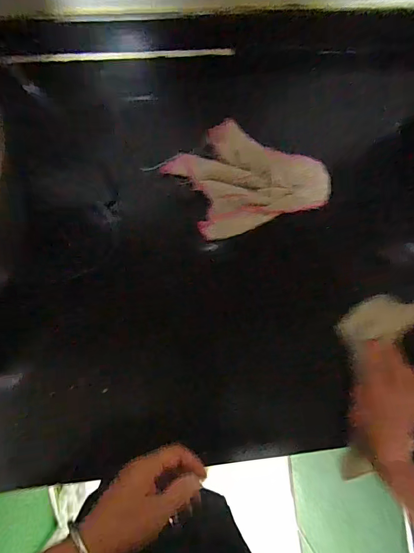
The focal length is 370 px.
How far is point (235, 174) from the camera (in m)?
0.501
